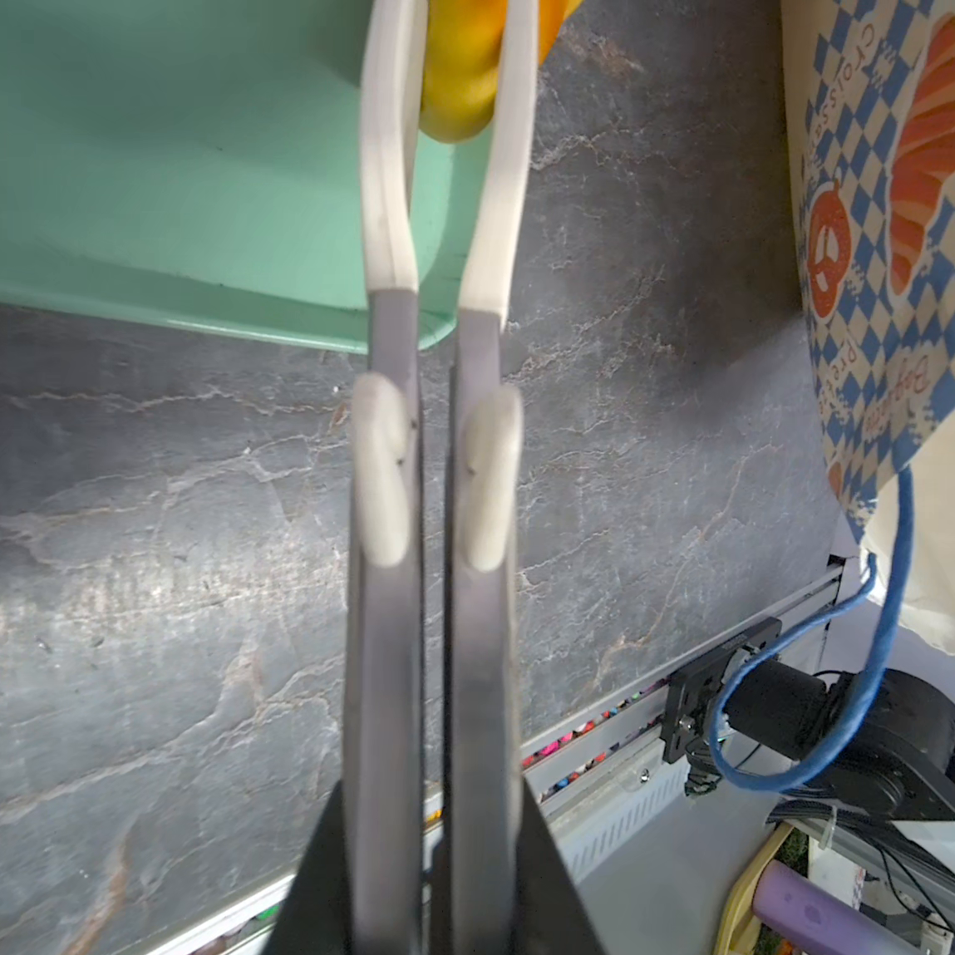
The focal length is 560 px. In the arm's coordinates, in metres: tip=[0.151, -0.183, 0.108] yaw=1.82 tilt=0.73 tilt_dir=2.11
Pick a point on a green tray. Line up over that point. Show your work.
Green tray: at (99, 157)
Spot straight below the gripper: (196, 606)
Error right in the picture ≈ -0.012 m
Error up in the picture ≈ 0.107 m
Picture right, in the arm's axes = (cos(yaw), sin(yaw)) = (cos(1.82), sin(1.82)) = (-0.247, 0.969)
Picture up, in the arm's axes = (-sin(yaw), cos(yaw)) = (-0.969, -0.247)
Move = error right × picture right + error up × picture up = -0.012 × (-0.247, 0.969) + 0.107 × (-0.969, -0.247) = (-0.101, -0.038) m
Target = tip + move = (0.151, -0.183) + (-0.101, -0.038) = (0.050, -0.221) m
Length of the move = √((-0.101)² + (-0.038)²) = 0.108 m
Already lined up (within 0.02 m)? 0.108 ≥ 0.02, so no
